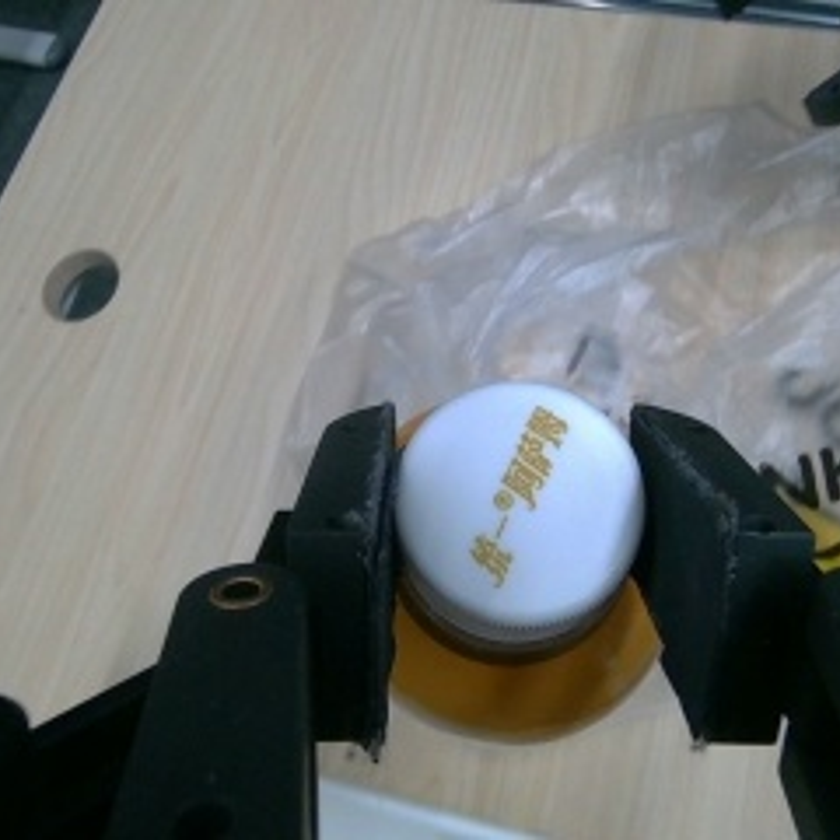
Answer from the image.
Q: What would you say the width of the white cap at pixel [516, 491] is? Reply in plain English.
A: My estimate is 0.029 m.
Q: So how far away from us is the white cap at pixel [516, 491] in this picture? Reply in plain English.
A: Close to 0.088 m.
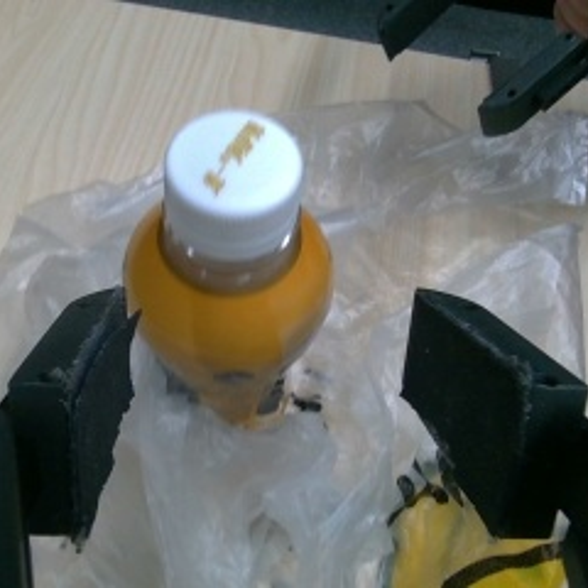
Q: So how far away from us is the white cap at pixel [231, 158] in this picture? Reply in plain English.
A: Close to 0.111 m.
